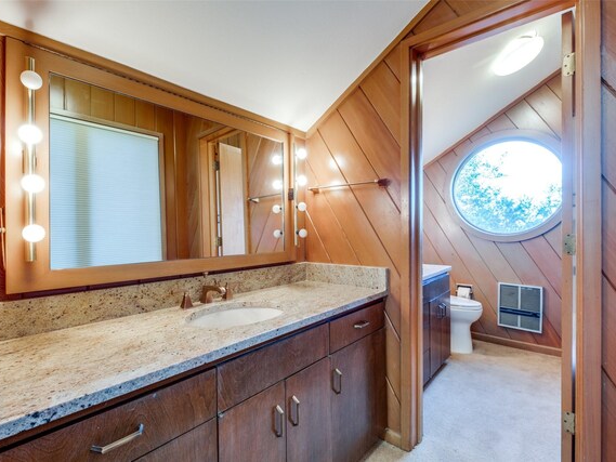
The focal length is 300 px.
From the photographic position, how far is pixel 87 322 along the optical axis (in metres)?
1.13

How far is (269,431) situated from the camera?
107 centimetres

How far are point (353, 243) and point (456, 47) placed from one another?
1197mm

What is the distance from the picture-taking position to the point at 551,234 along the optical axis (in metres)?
2.83

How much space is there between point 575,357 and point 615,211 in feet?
1.94

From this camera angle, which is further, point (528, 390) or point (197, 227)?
point (528, 390)

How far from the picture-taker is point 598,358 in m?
1.19

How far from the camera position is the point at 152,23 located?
3.86 feet

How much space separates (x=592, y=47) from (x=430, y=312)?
5.59 ft

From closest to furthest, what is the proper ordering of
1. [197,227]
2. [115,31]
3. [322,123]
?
[115,31]
[197,227]
[322,123]

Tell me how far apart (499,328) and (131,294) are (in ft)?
10.9

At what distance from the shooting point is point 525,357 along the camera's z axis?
9.27 ft

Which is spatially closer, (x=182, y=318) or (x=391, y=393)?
(x=182, y=318)

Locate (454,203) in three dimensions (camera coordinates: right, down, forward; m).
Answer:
(1.57, -0.29, 3.33)

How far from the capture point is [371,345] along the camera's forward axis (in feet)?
5.38

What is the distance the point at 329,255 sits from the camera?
6.66 ft

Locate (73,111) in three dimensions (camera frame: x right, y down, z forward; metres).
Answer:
(-0.92, -0.47, 1.15)

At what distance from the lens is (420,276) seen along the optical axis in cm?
172

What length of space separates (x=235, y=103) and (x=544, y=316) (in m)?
3.22

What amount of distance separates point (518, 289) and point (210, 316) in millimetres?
2946

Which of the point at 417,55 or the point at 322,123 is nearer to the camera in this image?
the point at 417,55

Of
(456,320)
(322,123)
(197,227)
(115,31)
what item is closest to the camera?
(115,31)

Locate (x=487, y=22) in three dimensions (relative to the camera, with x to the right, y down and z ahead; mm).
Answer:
(847, -990, 1467)
